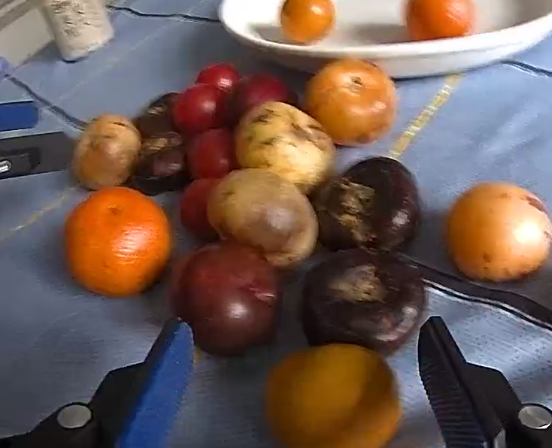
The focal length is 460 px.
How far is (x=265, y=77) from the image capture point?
0.771 ft

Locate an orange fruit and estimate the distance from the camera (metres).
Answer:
[332, 404], 0.114 metres

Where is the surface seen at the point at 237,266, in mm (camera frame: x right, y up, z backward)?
(-13, -14, -156)

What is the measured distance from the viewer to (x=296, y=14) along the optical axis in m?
0.287

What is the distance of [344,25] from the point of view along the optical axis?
0.327 metres

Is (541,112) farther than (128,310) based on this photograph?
Yes

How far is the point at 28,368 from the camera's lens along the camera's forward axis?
17.2 cm

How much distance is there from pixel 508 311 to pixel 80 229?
0.552 feet

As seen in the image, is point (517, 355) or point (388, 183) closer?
point (517, 355)

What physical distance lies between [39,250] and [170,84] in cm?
16.7

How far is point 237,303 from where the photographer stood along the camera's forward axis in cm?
15.0

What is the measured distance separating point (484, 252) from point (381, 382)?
0.062 metres

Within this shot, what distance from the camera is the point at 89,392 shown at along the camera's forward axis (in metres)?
0.161

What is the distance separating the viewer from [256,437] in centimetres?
13.9

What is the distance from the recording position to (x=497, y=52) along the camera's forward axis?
219 millimetres

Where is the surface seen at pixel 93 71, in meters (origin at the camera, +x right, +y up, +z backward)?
(-0.181, 0.148, -0.413)

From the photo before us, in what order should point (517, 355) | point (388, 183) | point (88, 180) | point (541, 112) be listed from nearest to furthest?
point (517, 355), point (388, 183), point (541, 112), point (88, 180)

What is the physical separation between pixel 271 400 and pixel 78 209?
11.6 centimetres
